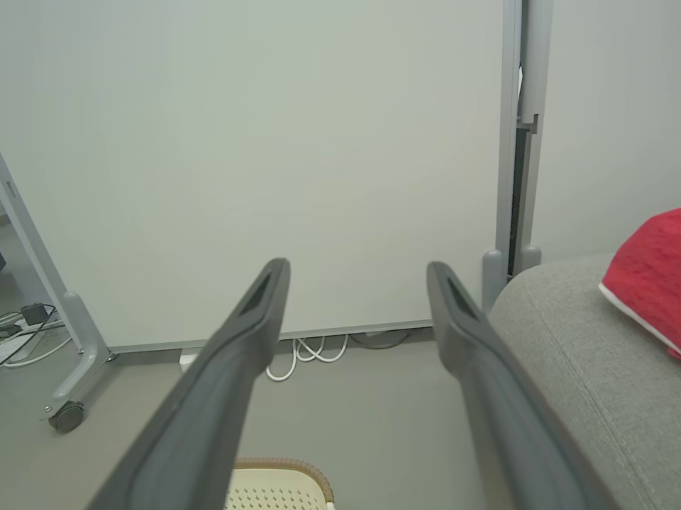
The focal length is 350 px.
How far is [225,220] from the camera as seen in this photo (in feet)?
2.316

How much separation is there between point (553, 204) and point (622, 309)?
427 millimetres

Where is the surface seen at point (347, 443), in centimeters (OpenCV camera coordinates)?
(1.3, 34.4, 63.0)

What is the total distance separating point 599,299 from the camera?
336 millimetres

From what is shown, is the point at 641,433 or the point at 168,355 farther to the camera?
the point at 168,355

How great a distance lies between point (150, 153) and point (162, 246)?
0.631 ft

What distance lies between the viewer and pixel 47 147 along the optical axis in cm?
66.7

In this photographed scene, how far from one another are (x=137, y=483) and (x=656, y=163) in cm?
85.2

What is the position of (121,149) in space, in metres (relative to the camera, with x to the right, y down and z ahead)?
(-0.406, -0.197, 0.658)

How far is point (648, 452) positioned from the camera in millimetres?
207

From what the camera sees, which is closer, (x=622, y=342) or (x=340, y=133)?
(x=622, y=342)

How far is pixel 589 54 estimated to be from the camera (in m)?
0.531

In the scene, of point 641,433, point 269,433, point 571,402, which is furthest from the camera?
point 269,433

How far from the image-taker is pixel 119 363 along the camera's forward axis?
0.940 metres

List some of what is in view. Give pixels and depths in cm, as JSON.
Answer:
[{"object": "seat", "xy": [591, 397], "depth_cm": 25.9}]

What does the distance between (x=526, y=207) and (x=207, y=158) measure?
615mm

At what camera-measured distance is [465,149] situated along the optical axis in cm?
61.4

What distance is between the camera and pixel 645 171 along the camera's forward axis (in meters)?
0.604
